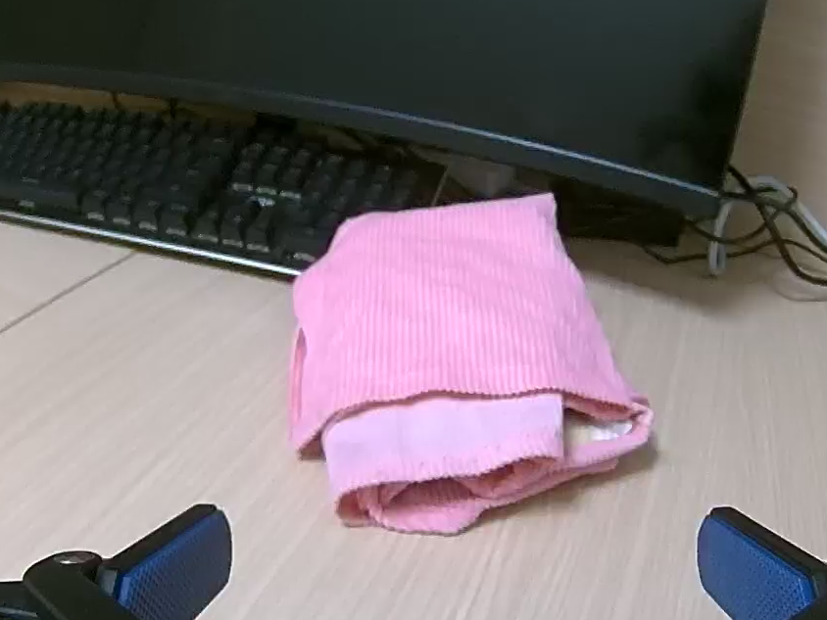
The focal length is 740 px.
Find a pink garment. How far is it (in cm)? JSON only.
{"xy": [457, 380], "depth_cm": 31.5}
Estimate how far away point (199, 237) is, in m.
0.47
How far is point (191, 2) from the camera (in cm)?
47.8
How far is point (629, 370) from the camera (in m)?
0.43
